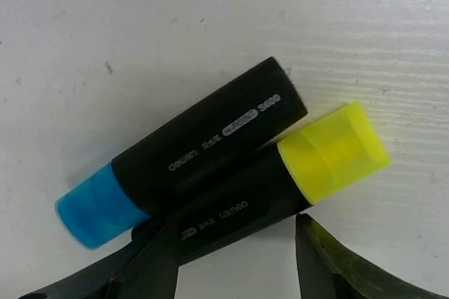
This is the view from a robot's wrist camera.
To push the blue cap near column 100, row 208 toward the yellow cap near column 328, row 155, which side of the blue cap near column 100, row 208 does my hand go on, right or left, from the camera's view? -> left
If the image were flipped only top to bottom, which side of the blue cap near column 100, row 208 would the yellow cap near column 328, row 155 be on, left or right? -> right
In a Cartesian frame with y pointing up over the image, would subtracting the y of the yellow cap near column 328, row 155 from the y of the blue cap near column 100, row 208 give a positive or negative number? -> negative
